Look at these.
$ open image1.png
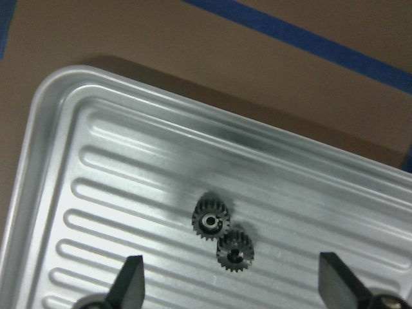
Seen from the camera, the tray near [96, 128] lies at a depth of 17.1 centimetres.
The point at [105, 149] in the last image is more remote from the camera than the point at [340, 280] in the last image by 5.1 centimetres.
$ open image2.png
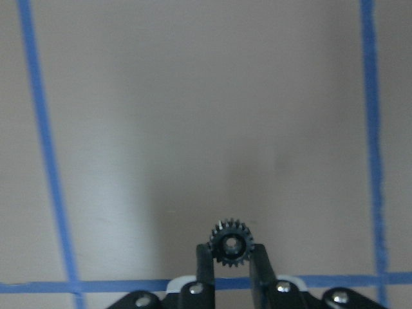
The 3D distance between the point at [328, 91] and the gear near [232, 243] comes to 13.3 centimetres.
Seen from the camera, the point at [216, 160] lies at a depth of 24.1 centimetres.
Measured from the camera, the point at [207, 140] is 24.0 centimetres away.
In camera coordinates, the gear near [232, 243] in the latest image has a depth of 16.0 centimetres.
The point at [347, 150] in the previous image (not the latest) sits 17.0 centimetres from the camera.
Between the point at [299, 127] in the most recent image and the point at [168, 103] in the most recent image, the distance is 10.3 centimetres.
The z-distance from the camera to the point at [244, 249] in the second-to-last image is 16.8 centimetres.
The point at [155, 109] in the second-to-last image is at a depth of 16.7 centimetres.
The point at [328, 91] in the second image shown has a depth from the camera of 21.9 centimetres.
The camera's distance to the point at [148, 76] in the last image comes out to 23.8 centimetres.
